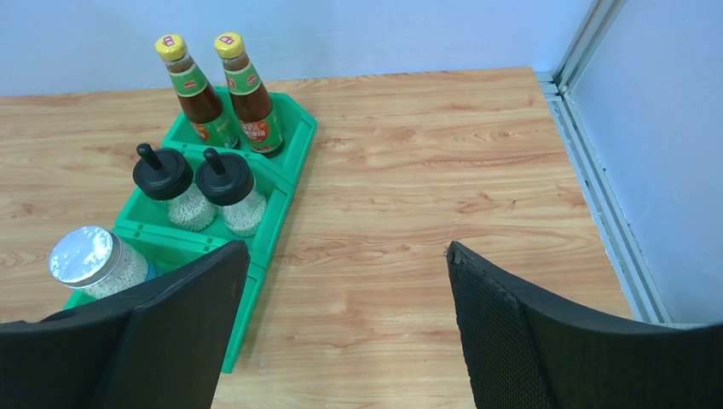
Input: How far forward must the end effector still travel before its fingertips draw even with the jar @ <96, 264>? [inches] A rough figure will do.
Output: Still 3 in.
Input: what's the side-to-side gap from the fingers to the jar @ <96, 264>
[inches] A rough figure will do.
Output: About 9 in left.
